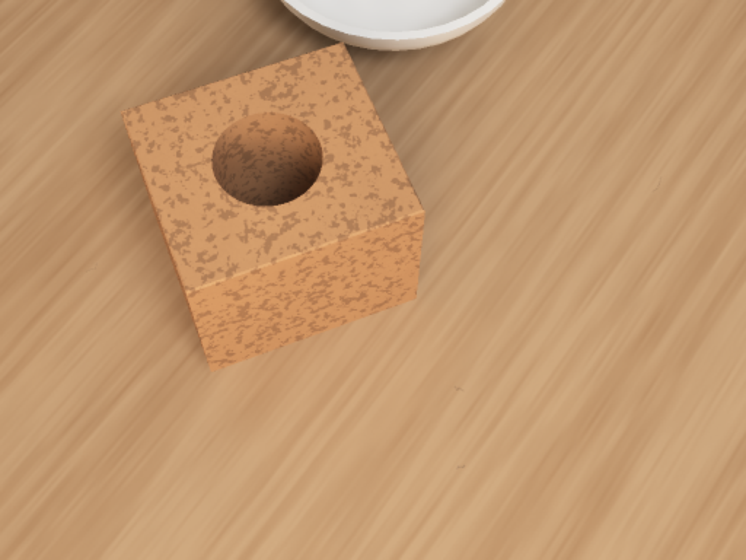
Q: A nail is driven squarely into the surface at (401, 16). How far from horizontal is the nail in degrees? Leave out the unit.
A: 90
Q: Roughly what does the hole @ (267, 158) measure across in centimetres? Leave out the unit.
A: 2.9
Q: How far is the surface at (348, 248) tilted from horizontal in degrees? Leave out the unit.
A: 90
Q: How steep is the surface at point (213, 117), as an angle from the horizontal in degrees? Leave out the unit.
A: 0
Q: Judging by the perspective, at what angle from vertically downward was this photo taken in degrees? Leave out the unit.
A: 27
